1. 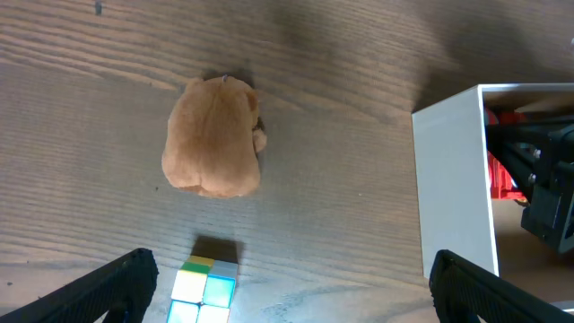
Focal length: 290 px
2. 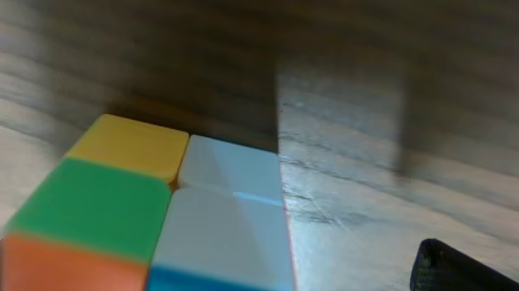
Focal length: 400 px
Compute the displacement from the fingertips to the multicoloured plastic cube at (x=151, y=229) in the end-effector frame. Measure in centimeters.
1.1 centimetres left, 2.2 centimetres up, 1.4 centimetres back

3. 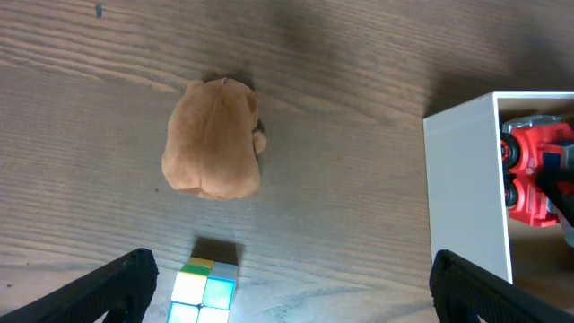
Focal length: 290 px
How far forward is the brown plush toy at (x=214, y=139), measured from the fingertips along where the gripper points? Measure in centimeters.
14.1 centimetres

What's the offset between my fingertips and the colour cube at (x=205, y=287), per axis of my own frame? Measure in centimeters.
7.2 centimetres left, 13.7 centimetres down, 10.8 centimetres forward

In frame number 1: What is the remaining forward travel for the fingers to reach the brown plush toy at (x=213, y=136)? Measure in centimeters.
14.1 centimetres

